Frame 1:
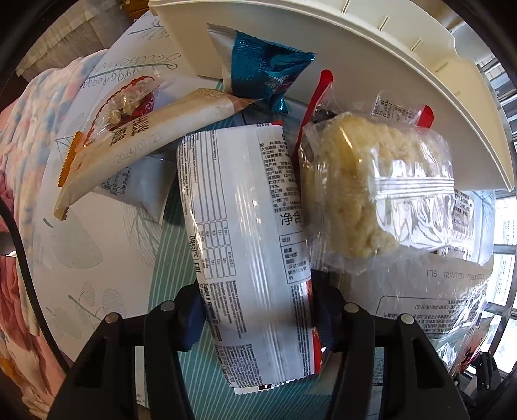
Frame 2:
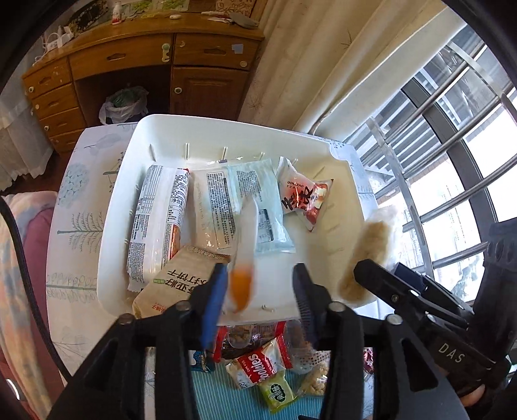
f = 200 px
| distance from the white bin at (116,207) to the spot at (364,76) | 0.42 metres |
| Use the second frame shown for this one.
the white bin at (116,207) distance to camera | 0.17 metres |
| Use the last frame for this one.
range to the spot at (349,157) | 0.44 metres |
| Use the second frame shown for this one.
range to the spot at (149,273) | 0.19 metres |
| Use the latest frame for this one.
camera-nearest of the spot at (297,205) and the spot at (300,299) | the spot at (300,299) |
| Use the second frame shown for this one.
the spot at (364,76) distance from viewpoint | 0.24 metres |
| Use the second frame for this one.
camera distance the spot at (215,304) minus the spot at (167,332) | 0.03 metres |
